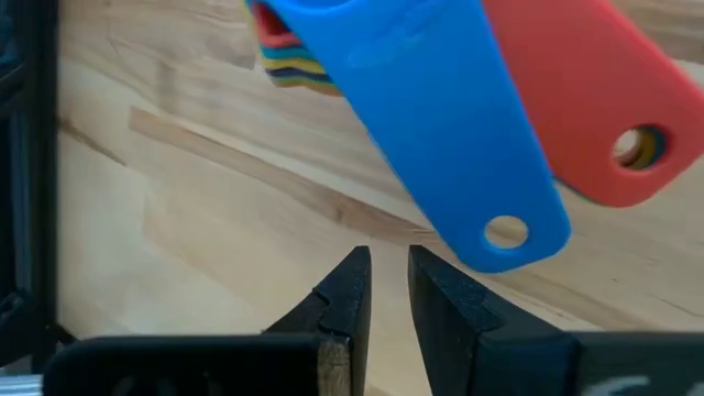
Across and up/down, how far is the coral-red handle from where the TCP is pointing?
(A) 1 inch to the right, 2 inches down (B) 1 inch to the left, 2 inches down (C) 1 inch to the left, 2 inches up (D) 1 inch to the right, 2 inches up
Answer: D
